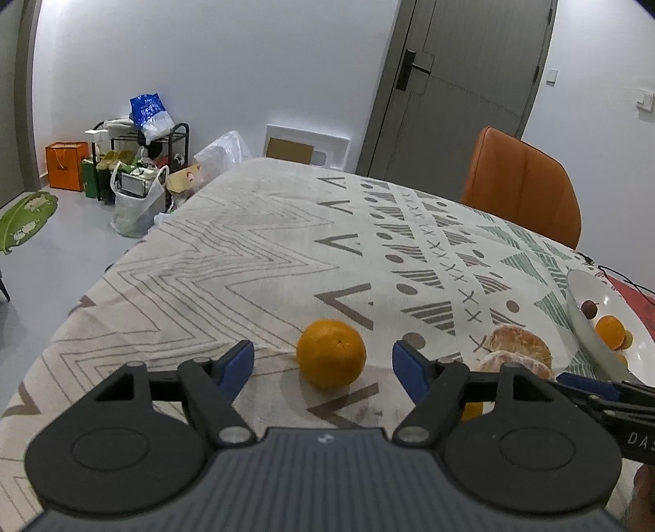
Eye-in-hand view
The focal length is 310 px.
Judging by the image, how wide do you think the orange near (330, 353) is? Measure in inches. 1.5 in or so.
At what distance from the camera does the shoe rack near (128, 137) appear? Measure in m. Looks like 1.376 m.
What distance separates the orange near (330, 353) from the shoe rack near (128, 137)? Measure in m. Roughly 1.874 m in a straight line.
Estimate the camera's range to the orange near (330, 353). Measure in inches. That's 6.0 in.
